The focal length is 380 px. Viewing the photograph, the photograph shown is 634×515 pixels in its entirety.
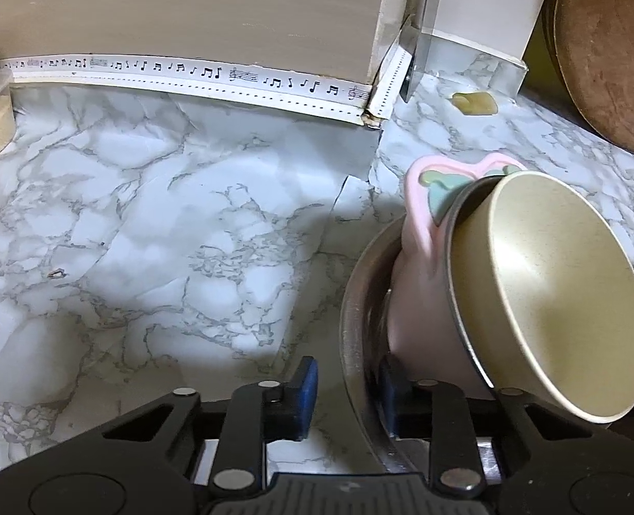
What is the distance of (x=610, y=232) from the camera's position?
14.8 centimetres

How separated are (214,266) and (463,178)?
0.152 meters

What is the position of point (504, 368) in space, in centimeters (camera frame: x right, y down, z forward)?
(5.7, 3.4, 10.5)

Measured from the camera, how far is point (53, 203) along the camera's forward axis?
0.839ft

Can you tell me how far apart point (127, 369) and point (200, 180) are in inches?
5.86

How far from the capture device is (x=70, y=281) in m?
0.216

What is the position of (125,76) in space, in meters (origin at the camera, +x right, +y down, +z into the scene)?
(-0.163, -0.152, 0.272)

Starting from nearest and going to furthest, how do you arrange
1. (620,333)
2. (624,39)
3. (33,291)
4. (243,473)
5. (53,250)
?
1. (243,473)
2. (620,333)
3. (33,291)
4. (53,250)
5. (624,39)

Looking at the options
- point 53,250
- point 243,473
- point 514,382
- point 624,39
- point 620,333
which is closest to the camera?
point 243,473

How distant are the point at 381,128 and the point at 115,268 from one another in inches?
7.70

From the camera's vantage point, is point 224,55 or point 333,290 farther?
point 224,55

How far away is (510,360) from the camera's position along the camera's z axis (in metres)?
0.103

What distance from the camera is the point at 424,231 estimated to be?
5.09 inches

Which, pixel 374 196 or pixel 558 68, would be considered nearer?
pixel 374 196

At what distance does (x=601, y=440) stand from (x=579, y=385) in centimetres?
10.1

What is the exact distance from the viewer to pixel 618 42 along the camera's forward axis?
0.957 feet

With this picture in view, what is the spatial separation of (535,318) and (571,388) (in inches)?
1.64

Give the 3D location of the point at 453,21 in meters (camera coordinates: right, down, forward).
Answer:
(0.152, -0.277, 0.371)

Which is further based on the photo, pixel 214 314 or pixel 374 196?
pixel 374 196

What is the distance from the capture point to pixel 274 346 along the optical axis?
203 mm

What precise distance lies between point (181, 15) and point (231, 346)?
230 mm

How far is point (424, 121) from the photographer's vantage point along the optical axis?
0.352m

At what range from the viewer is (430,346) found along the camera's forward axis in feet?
0.394
